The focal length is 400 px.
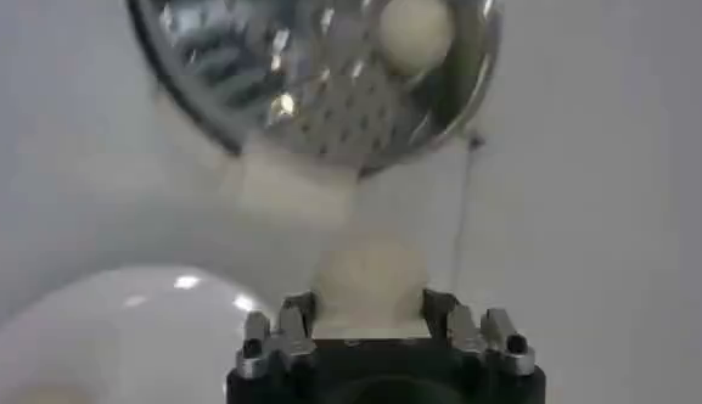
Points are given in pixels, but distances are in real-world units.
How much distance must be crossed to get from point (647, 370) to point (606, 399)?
0.384 ft

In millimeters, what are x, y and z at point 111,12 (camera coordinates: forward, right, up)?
(414, -251, 198)

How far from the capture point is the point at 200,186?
17.00 inches

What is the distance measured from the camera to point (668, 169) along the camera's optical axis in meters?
0.719

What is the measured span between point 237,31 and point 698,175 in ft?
2.889

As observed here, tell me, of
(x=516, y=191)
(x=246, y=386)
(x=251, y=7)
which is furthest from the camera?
(x=516, y=191)

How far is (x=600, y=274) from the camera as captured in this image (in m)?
0.630

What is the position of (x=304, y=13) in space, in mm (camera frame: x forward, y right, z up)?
(346, -40, 163)

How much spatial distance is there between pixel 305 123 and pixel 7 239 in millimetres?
291

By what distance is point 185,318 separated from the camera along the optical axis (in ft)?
1.314

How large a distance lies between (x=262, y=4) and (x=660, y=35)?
2.579 feet

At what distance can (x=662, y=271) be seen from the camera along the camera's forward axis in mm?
697

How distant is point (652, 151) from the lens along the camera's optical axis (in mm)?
706

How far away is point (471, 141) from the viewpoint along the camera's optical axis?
1.977ft

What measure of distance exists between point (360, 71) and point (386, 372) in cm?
30.1

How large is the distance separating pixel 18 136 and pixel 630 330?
2.872 feet

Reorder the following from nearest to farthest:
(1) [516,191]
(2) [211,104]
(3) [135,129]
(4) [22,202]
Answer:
(2) [211,104], (4) [22,202], (3) [135,129], (1) [516,191]

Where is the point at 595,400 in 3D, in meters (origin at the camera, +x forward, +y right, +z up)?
(0.606, 0.381, -0.310)

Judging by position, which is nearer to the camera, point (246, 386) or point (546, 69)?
point (246, 386)

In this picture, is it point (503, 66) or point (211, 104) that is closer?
point (211, 104)

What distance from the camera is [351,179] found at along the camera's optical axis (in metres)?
0.289

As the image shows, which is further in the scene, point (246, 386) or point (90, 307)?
point (90, 307)

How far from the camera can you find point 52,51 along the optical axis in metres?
0.388
